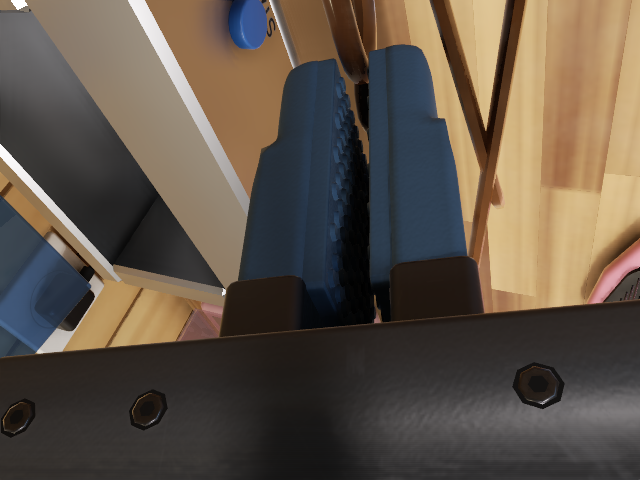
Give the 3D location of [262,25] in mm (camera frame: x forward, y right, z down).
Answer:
(221, -21, -78)

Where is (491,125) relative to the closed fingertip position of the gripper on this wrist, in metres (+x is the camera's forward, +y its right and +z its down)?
(0.003, 0.026, -0.001)

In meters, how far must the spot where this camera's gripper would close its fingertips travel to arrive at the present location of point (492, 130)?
0.03

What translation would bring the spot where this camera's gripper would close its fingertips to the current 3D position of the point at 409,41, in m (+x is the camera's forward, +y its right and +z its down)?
(0.163, 0.032, -0.071)

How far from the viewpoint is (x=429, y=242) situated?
8.2 cm

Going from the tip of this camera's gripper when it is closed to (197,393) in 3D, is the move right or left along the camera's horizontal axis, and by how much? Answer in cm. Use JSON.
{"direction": "left", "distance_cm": 2.5}

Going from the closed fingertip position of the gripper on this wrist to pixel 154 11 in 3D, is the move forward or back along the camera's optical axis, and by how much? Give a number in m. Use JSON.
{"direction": "forward", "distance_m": 0.051}

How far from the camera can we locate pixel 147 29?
181mm

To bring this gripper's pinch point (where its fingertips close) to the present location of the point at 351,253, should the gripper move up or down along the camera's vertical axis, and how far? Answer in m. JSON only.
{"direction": "down", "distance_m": 0.026}

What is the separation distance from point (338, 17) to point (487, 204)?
6.6 centimetres

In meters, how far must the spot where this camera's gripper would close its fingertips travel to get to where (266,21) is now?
0.11

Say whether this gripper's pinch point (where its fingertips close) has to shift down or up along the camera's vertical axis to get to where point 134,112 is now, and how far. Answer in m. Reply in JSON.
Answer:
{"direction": "up", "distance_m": 0.022}

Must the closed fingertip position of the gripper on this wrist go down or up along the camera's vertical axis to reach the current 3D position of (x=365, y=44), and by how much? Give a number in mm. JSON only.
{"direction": "up", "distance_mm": 18}

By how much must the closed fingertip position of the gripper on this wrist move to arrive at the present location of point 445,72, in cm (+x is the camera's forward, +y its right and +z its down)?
(17.0, 5.1, -5.8)

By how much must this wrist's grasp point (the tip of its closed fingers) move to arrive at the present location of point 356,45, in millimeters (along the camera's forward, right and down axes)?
(-19, -4, -11)

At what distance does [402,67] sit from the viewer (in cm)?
10.7

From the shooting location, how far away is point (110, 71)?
0.20 meters

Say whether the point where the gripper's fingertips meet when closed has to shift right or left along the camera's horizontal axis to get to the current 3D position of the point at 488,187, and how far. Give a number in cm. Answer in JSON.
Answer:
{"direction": "right", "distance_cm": 3.0}

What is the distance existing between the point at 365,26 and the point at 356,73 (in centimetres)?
2.3
